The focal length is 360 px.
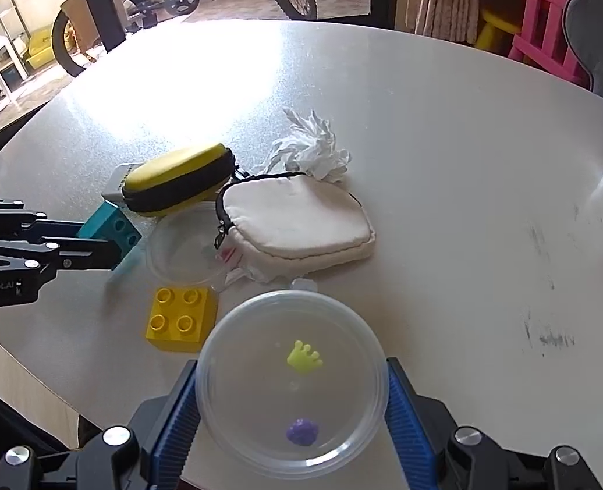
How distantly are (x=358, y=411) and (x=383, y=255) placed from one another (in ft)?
0.411

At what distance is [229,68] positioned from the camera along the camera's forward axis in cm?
37.9

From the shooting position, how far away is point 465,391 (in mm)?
161

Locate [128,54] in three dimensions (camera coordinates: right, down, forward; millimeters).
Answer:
(-275, -318, 476)

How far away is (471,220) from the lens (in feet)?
0.740

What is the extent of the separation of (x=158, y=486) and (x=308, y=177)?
0.644 ft

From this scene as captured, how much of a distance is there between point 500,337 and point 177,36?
23.20 inches

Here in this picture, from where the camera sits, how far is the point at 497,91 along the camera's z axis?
32.8 centimetres

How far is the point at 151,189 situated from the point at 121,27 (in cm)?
129.7

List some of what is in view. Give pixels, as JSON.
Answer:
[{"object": "clear round plastic container", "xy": [293, 385]}]

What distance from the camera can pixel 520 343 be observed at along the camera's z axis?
173 millimetres

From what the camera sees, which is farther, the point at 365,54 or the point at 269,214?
the point at 365,54

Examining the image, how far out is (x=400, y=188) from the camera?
0.245m

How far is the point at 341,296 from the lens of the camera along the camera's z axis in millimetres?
200

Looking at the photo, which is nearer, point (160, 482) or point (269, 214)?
point (160, 482)

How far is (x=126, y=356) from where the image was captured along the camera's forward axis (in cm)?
18.6

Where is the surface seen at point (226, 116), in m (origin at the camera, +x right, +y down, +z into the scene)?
(-0.068, -0.121, 0.315)

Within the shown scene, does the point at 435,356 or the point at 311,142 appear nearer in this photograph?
the point at 435,356
